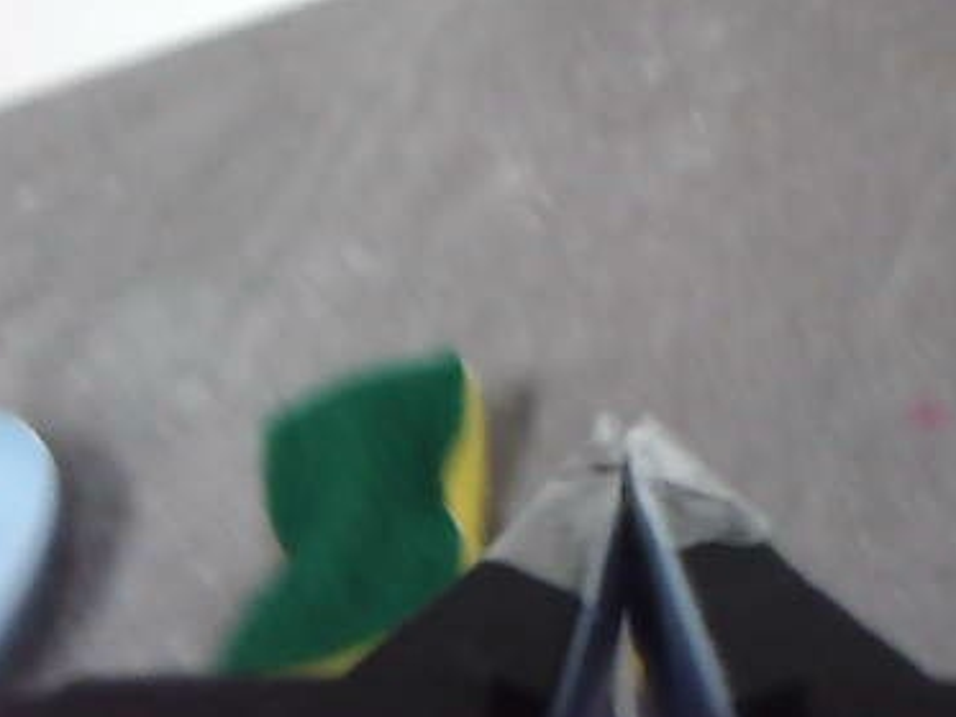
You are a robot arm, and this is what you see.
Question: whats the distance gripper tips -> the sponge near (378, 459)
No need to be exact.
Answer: Around 21cm

